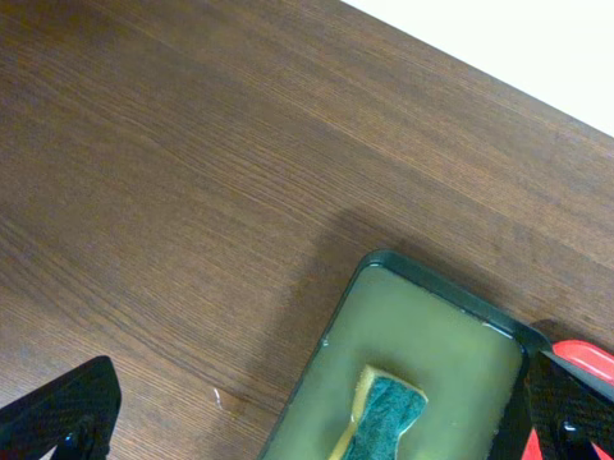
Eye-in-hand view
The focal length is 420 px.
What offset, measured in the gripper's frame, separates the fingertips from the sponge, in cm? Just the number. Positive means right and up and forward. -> [+5.2, -20.0, +17.0]
